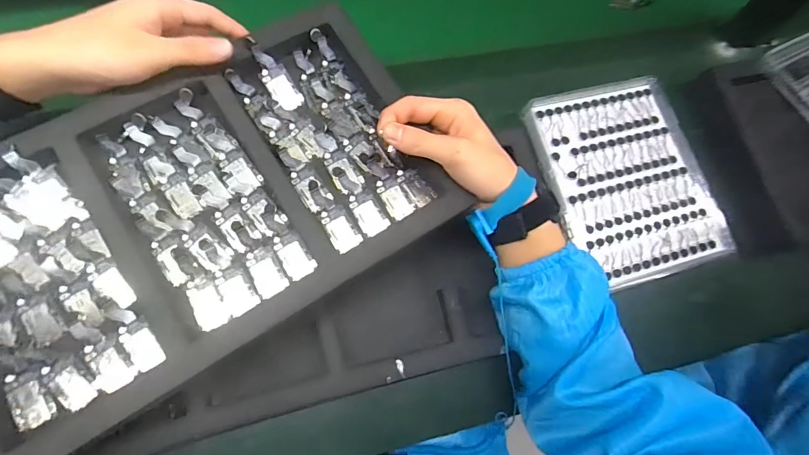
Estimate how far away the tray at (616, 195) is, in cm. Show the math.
Edge pixels: (589, 87), (663, 277)
Real size ~ 22.1 cm
Size in pixels = sqrt((663 - 589)**2 + (277 - 87)**2) = 204 px
Focal length ~ 420 px
Distance from the camera = focal length * real size / size in pixels = 420 * 22.1 / 204 = 45.5 cm
